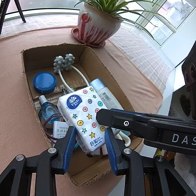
Query: Which one is more distant from the lens: the blue spray bottle near x=47, y=109 or pixel x=175, y=56?
Result: I'd go with pixel x=175, y=56.
Query: Which one is more distant from the lens: the potted spider plant near x=99, y=26 or the white tissue pack near x=85, y=119?
Result: I'd go with the potted spider plant.
Query: Which one is more distant from the lens: pixel x=17, y=81 or pixel x=114, y=12?
Result: I'd go with pixel x=114, y=12.
Query: Which one is more distant from the lens: pixel x=107, y=28 or pixel x=7, y=84?
Result: I'd go with pixel x=107, y=28.
Query: Which one is more distant from the lens: pixel x=29, y=77 or pixel x=103, y=120?
Result: I'd go with pixel x=29, y=77.
